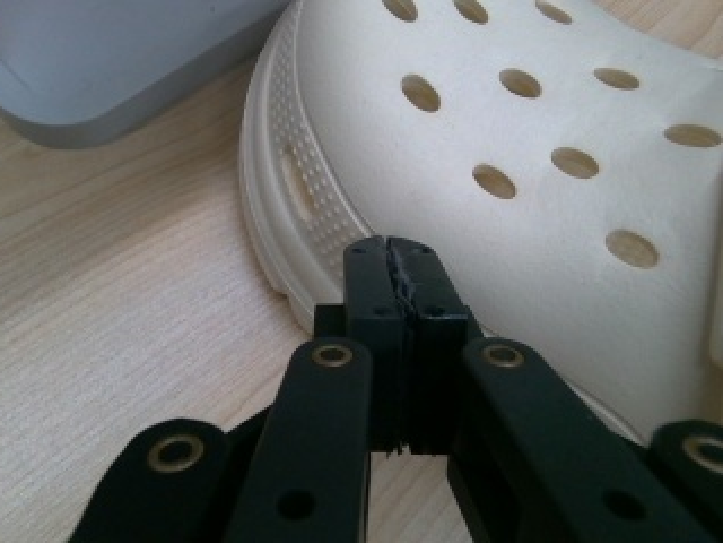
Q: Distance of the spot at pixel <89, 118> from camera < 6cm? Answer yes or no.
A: no
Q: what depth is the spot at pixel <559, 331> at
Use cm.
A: 9.7cm
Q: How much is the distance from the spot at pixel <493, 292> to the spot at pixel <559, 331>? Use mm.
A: 14mm
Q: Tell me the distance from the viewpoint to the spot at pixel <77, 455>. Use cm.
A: 12.0cm
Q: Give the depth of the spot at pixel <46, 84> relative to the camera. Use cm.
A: 13.9cm
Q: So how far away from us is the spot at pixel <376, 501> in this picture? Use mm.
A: 134mm
